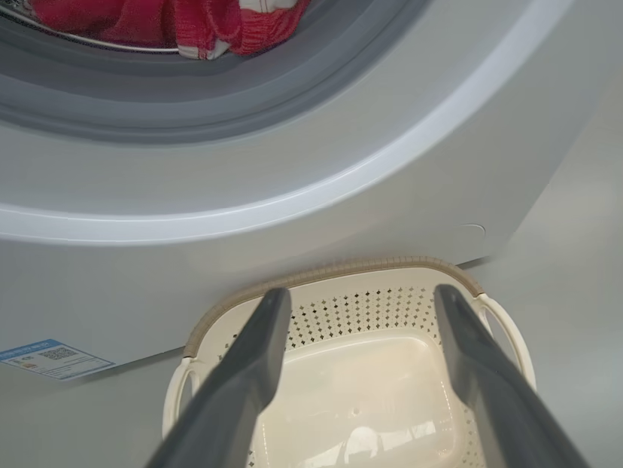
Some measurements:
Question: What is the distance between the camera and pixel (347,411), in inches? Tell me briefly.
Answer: Measured from the camera, pixel (347,411) is 15.9 in away.

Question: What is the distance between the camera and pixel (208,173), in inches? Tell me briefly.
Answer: Measured from the camera, pixel (208,173) is 10.6 in away.

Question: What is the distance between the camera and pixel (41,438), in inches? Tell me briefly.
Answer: Measured from the camera, pixel (41,438) is 17.2 in away.

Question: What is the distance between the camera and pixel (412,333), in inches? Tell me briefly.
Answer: Measured from the camera, pixel (412,333) is 17.4 in away.

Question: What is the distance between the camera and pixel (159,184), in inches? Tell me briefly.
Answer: Measured from the camera, pixel (159,184) is 10.5 in away.

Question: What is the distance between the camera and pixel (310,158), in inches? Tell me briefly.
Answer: Measured from the camera, pixel (310,158) is 10.9 in away.

